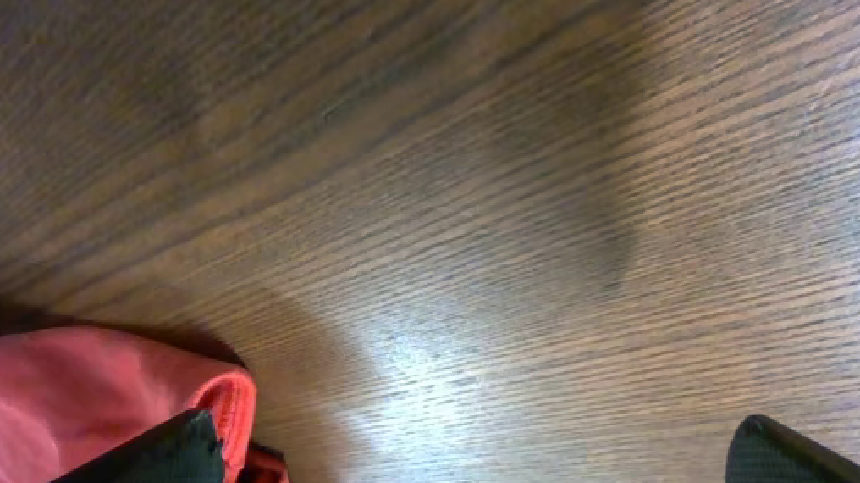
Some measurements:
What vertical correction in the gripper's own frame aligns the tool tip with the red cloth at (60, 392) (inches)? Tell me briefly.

Move the gripper 2.3 in down.

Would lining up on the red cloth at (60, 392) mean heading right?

No

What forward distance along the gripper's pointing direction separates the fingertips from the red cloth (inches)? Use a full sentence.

The forward offset of the red cloth from the gripper's fingertips along the gripper's pointing direction is 3.2 in.

